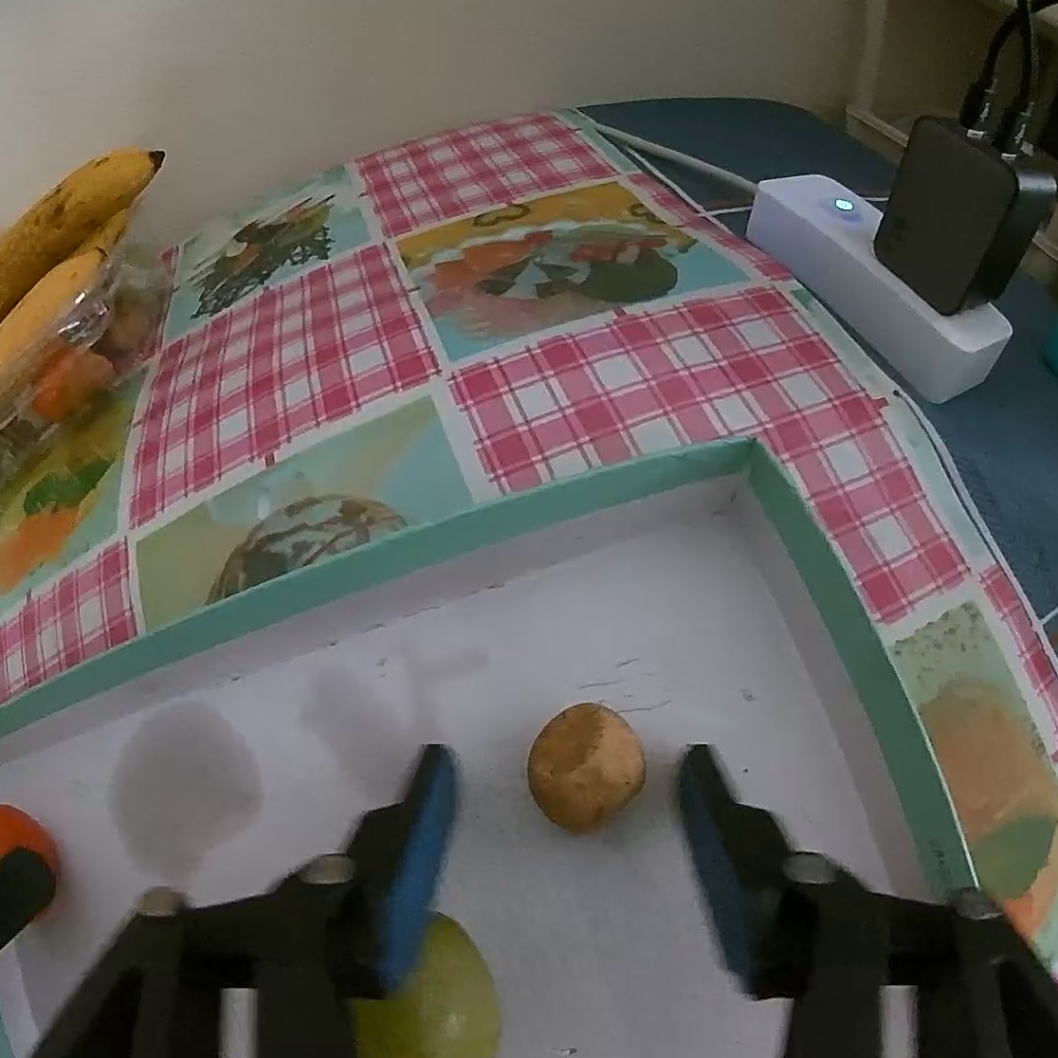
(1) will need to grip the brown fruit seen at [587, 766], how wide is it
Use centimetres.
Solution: 2.4 centimetres.
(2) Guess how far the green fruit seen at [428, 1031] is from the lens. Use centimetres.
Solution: 8.0 centimetres.
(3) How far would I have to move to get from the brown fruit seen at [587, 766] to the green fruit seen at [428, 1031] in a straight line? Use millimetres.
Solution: 59 millimetres.
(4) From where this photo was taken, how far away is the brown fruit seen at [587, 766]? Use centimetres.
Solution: 10.8 centimetres.
